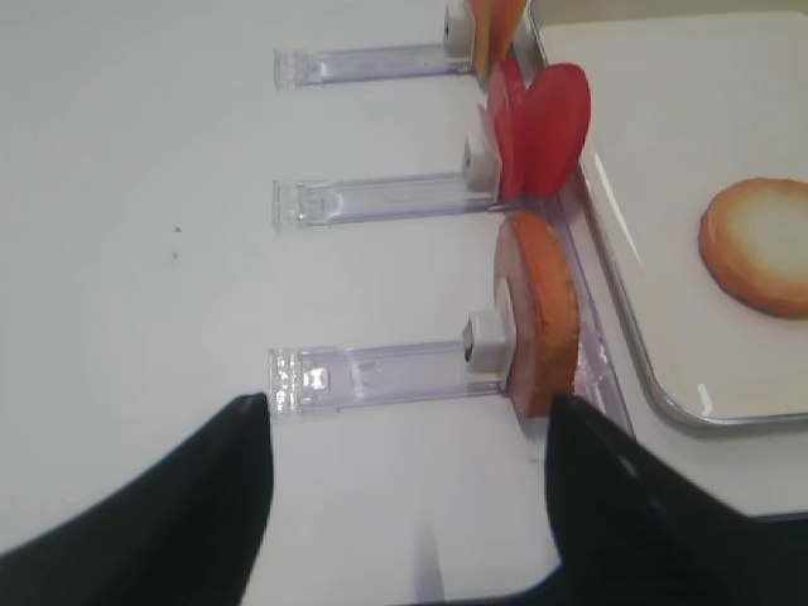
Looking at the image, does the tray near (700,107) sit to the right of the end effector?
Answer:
yes
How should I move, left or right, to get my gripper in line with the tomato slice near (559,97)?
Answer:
right
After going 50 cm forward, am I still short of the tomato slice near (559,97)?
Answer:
no
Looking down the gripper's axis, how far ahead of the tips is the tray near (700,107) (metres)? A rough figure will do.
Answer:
0.36 m
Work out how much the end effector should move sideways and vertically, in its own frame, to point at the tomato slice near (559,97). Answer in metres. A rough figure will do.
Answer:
right by 0.09 m / up by 0.03 m
